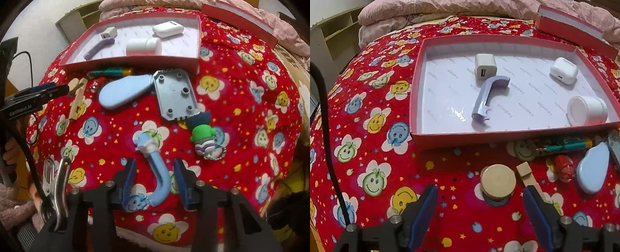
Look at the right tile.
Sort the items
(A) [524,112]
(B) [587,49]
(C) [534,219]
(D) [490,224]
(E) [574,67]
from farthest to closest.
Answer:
(B) [587,49], (E) [574,67], (A) [524,112], (D) [490,224], (C) [534,219]

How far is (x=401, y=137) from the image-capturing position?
0.166m

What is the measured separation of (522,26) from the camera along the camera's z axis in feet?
1.356

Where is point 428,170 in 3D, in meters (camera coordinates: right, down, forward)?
(-0.035, 0.041, 0.147)

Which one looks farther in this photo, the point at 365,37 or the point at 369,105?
the point at 365,37

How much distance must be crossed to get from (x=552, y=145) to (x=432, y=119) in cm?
12.9

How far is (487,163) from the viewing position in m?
0.149

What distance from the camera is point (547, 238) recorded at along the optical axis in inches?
2.26

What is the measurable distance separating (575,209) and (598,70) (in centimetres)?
28.9

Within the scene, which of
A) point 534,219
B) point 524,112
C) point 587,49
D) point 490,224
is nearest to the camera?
point 534,219

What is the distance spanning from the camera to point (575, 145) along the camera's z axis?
0.141 m

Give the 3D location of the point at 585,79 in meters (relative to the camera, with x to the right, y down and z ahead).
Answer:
(0.212, -0.093, 0.225)

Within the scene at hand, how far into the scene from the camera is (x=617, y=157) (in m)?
0.134

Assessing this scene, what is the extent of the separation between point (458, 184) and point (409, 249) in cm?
8.5

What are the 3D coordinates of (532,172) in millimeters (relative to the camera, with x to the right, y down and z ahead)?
(65, 44, 140)

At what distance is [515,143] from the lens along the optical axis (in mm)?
157

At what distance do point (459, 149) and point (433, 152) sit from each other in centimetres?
2.5

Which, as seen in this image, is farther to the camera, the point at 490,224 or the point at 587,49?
the point at 587,49

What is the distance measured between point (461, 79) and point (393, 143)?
0.379ft

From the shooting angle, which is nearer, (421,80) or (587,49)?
(421,80)

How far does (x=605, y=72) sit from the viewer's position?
0.822 feet

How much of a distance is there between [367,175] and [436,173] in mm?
77

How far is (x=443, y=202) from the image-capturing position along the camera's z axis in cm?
13.0
